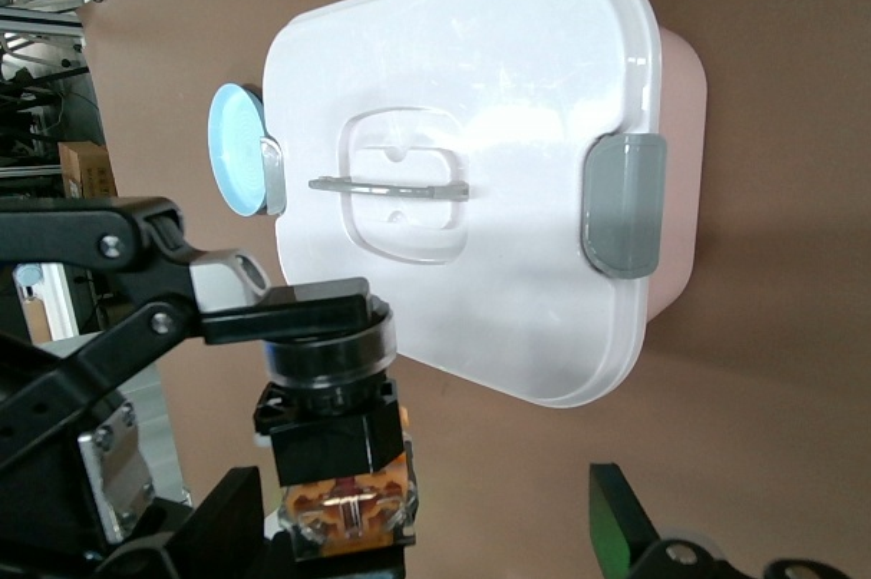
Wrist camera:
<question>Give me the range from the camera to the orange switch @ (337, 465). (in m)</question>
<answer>0.134 m.</answer>
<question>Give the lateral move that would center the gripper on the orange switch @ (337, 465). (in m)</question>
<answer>Left: 0.020 m.</answer>
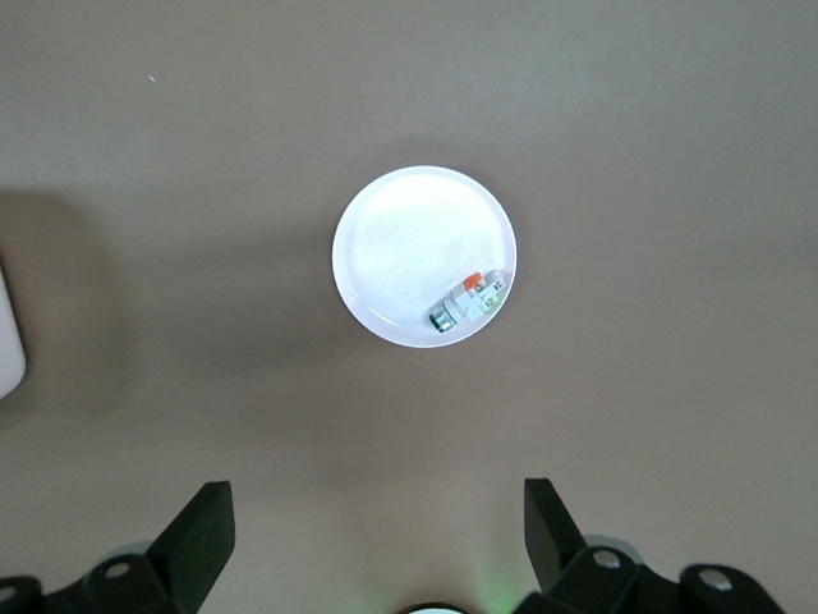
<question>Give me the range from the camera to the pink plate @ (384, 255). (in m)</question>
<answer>0.509 m.</answer>
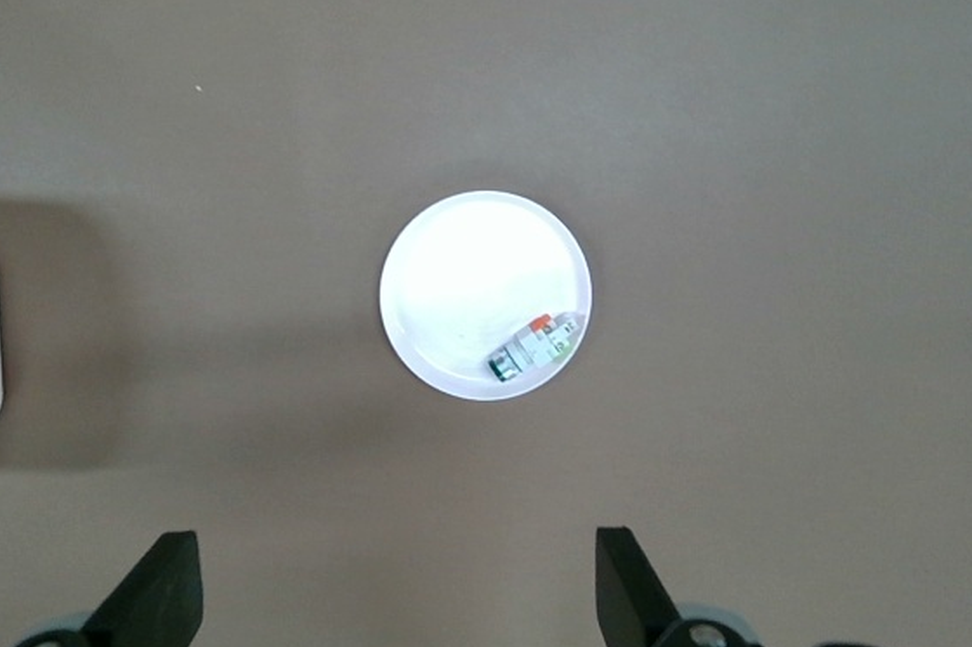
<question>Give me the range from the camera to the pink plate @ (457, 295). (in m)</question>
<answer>0.604 m.</answer>
